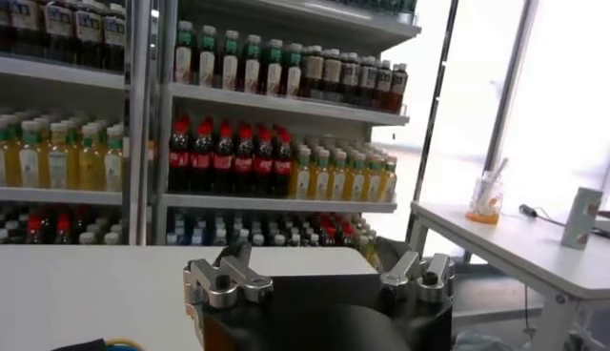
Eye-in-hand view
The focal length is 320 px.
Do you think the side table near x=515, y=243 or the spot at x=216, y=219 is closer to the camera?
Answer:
The side table near x=515, y=243.
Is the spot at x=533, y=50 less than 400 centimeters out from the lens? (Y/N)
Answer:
Y.
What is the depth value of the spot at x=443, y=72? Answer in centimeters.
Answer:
112 centimeters.
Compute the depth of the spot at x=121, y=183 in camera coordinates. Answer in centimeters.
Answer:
99 centimeters.
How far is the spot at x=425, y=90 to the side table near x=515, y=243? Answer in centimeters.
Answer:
118 centimeters.
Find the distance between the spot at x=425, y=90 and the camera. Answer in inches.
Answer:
71 inches.
